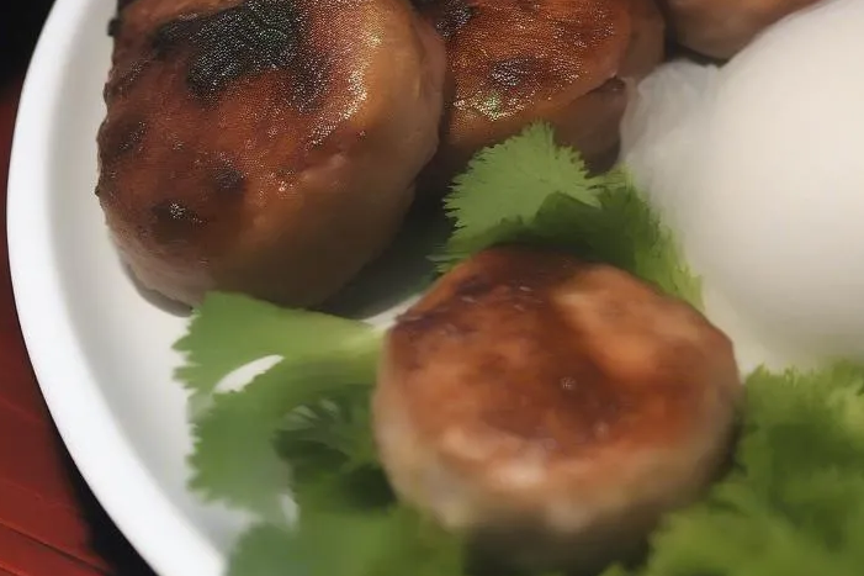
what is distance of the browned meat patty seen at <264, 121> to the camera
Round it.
27 cm.

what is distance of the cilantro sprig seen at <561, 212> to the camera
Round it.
26 cm.

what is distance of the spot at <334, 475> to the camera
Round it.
25 cm.

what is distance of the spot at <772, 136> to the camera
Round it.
28 cm.

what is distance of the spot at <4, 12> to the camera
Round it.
35 cm.

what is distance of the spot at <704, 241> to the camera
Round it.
28 cm.

